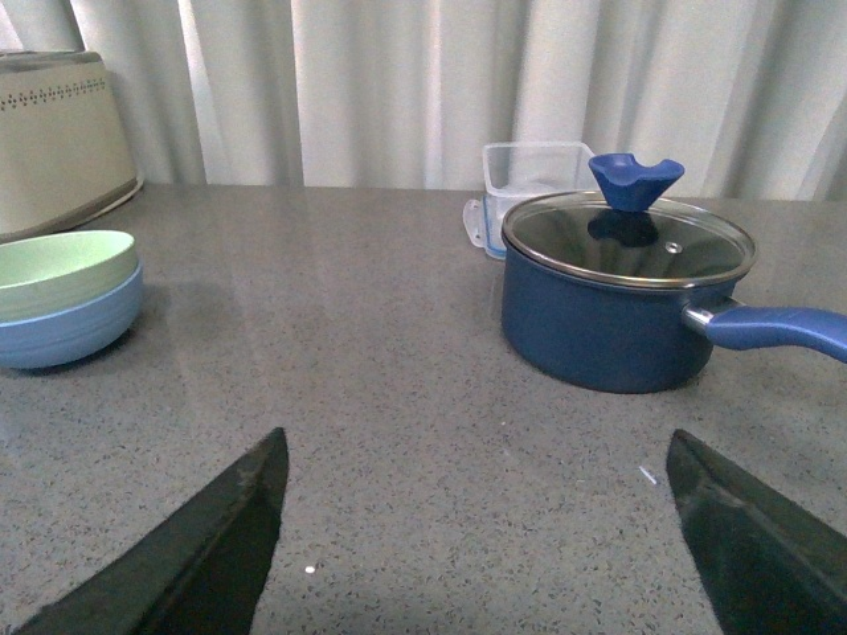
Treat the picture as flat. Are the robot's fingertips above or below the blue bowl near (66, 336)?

Below.

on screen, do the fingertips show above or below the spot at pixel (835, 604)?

Above.

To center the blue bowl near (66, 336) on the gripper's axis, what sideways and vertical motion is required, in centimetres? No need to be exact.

25 centimeters left; 11 centimeters down.

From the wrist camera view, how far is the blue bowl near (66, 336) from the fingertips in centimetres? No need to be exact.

36 centimeters.

